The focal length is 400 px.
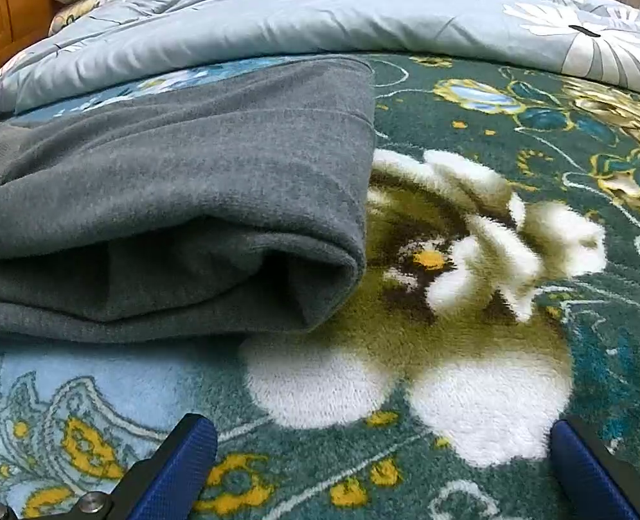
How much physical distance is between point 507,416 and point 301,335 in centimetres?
7.0

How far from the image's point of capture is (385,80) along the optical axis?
0.304 meters

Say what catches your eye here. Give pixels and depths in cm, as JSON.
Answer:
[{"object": "grey knitted garment", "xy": [158, 211], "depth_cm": 10.0}, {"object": "floral blanket", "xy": [511, 507], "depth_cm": 8.0}, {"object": "pale blue flowered duvet", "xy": [383, 18], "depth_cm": 35.1}]

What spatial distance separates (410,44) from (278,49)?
136mm

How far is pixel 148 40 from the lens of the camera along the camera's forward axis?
40.3 cm

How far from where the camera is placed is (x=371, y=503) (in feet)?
0.288

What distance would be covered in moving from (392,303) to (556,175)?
0.131 m

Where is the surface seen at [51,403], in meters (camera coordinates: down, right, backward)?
(0.048, -0.102, -0.115)

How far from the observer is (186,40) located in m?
0.389

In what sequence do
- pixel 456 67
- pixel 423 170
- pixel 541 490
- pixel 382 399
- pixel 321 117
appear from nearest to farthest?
pixel 541 490 → pixel 382 399 → pixel 321 117 → pixel 423 170 → pixel 456 67

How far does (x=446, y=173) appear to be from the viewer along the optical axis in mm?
191

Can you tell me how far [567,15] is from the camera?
0.368 m

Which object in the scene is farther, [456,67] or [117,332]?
[456,67]

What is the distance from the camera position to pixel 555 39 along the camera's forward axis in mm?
323

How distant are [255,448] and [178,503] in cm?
2.9

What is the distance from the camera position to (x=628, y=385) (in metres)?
0.097

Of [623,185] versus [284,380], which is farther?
[623,185]

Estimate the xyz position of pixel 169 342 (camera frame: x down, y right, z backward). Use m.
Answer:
(0.028, -0.054, -0.132)
